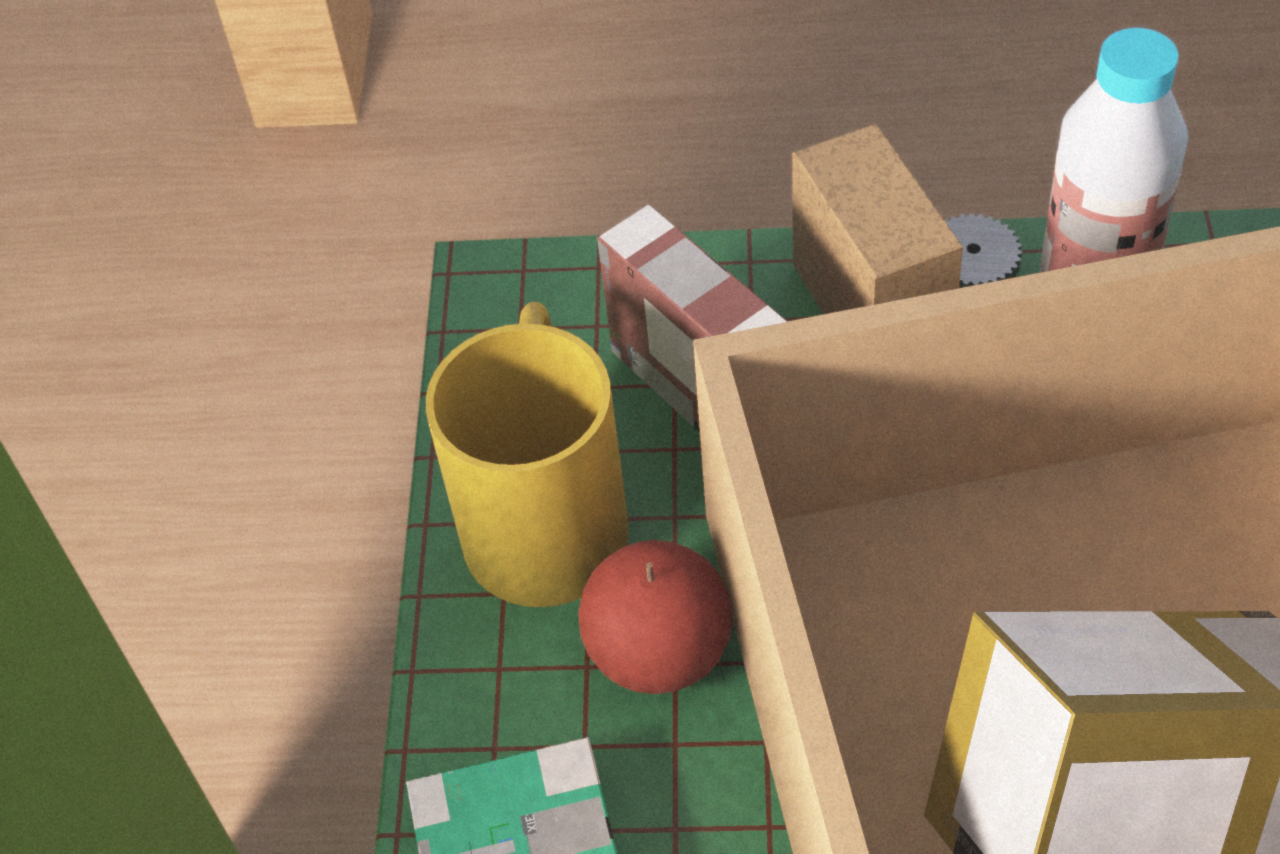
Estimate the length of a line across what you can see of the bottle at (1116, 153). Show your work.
Real size ≈ 5.0 cm
Edge pixels: (1059, 145), (1181, 164)
Apparent size = sqrt((1181 - 1059)^2 + (164 - 145)^2) = 123 px
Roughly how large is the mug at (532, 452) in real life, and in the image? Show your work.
Real size ≈ 11.9 cm
Edge pixels: (499, 327), (571, 601)
Apparent size = sqrt((571 - 499)^2 + (601 - 327)^2) = 283 px
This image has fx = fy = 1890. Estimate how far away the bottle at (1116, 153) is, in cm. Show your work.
Depth = focal length * real size / apparent size = 1890 * 5.0 / 123 = 76.8 cm
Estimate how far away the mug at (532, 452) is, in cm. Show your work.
Depth = focal length * real size / apparent size = 1890 * 11.9 / 283 = 79.5 cm
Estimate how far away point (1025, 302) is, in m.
0.716
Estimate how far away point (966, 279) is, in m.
0.867
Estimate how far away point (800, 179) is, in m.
0.832
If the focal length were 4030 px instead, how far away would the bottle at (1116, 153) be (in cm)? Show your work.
Depth = focal length * real size / apparent size = 4030 * 5.0 / 123 = 163.8 cm
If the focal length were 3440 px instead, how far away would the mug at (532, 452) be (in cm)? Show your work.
Depth = focal length * real size / apparent size = 3440 * 11.9 / 283 = 144.7 cm
